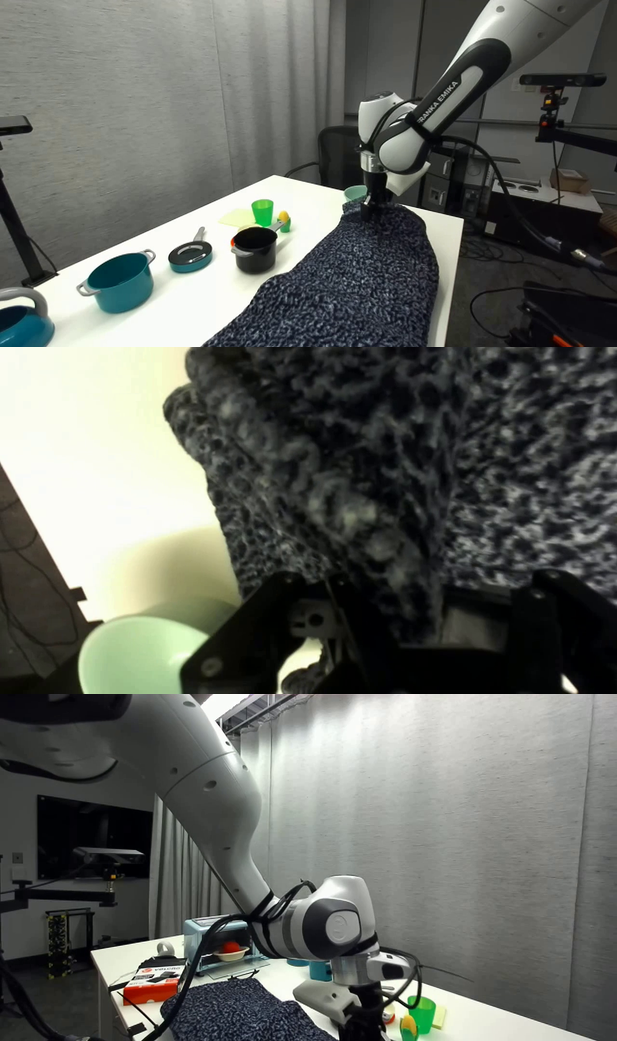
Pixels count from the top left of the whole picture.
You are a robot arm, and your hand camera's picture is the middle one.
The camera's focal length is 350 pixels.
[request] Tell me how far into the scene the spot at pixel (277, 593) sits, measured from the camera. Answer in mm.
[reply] It's roughly 115 mm from the lens.
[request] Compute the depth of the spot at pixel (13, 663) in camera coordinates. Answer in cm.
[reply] Its depth is about 197.6 cm.
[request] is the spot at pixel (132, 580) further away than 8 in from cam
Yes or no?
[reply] Yes
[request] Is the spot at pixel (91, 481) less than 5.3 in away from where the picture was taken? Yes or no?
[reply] No
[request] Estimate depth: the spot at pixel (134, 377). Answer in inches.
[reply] The camera is 10.8 in from the spot at pixel (134, 377).
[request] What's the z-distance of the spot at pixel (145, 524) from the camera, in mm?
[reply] Its depth is about 335 mm.
